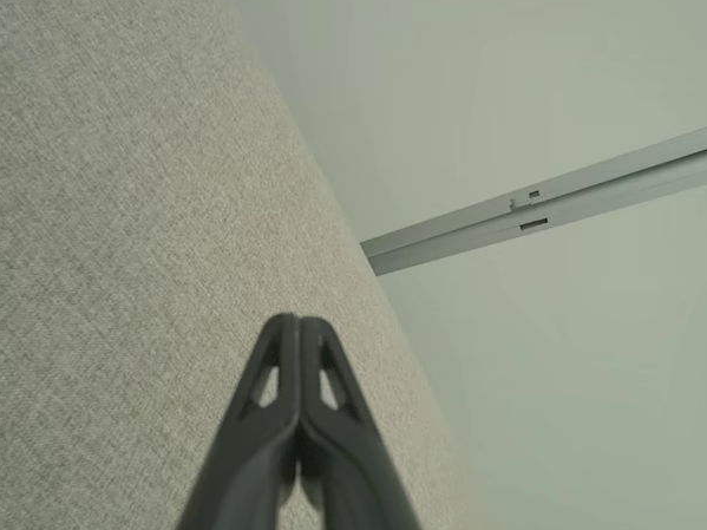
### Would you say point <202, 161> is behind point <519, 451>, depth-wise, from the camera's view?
no

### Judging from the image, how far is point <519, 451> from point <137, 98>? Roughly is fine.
87 centimeters

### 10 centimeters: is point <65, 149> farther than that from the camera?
yes

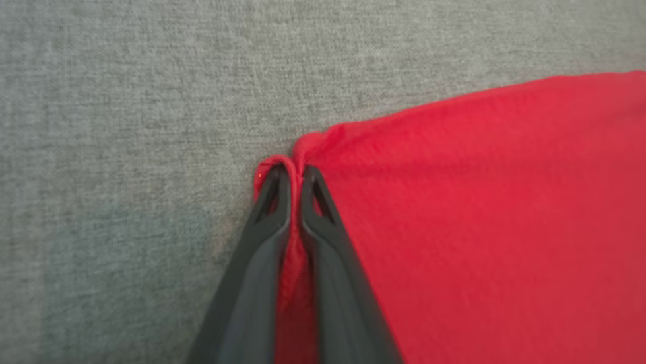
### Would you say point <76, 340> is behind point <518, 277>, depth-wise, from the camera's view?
no

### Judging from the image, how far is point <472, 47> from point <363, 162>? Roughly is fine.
7 centimeters

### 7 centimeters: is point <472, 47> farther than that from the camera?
yes

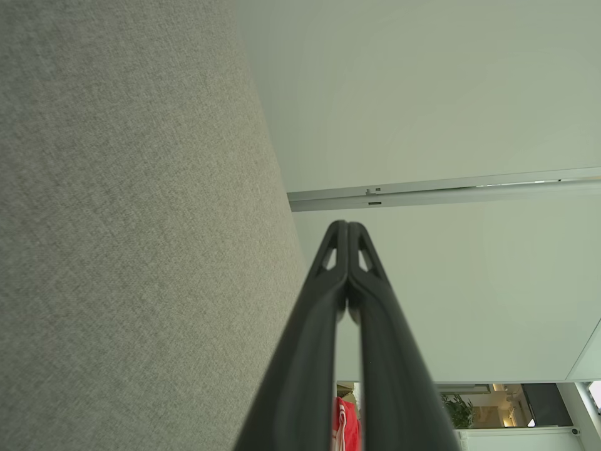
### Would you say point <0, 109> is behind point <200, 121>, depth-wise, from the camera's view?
no

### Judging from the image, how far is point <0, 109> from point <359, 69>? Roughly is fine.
58 centimeters

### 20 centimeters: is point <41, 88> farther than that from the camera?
no

